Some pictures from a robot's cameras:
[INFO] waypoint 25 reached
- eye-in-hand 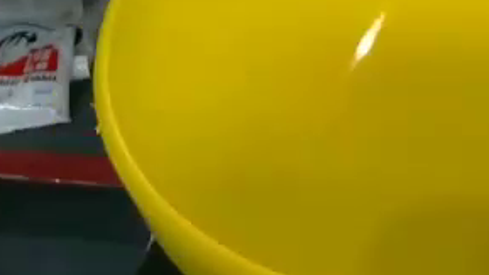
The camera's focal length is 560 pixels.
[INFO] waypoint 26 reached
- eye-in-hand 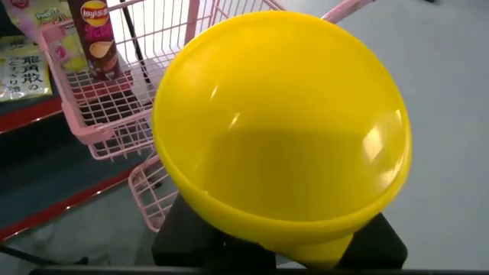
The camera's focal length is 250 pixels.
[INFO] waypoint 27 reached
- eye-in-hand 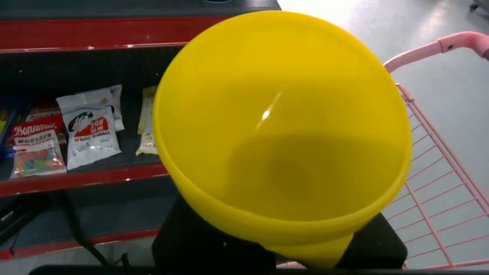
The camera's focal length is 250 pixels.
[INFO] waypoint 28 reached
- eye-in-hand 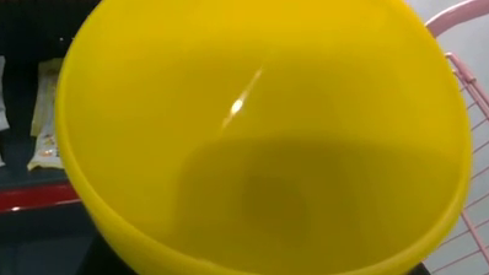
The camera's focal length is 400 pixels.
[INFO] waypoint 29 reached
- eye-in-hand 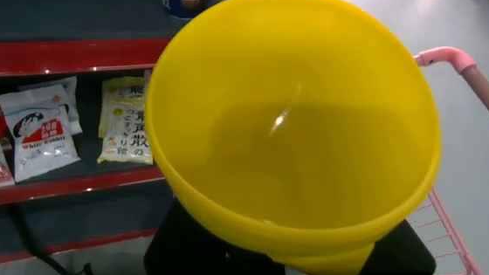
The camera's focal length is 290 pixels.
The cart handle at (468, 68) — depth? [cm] 50.3
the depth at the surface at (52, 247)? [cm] 94.5
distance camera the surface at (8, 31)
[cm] 33.3
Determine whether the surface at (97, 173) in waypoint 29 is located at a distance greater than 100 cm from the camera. No
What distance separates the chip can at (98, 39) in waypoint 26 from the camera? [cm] 50.0
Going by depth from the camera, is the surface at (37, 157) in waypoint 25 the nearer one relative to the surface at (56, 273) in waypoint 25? Yes
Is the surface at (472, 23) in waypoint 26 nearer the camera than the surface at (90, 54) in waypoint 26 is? No
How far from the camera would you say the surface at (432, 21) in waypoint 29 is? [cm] 204.6
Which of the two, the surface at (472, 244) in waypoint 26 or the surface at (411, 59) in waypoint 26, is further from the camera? surface at (411, 59) in waypoint 26
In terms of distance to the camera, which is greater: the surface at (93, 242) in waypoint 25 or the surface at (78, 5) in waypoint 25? surface at (93, 242) in waypoint 25
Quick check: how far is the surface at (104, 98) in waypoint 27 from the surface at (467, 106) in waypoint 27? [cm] 205.8
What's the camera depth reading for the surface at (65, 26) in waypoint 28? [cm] 71.7
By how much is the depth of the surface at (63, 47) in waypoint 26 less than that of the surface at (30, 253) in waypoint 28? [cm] 26.3
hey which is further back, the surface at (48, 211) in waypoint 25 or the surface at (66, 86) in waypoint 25 surface at (48, 211) in waypoint 25
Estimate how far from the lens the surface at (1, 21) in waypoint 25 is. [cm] 78.4
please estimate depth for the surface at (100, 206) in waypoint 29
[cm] 97.9
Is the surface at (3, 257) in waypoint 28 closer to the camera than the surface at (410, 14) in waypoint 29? Yes
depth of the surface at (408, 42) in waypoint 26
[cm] 198.2
